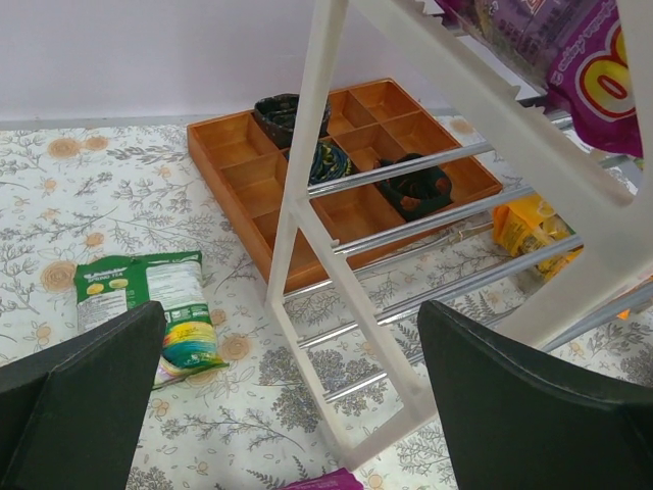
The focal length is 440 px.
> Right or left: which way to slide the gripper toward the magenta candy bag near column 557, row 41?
Right
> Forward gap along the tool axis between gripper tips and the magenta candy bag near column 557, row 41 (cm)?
5.2 centimetres
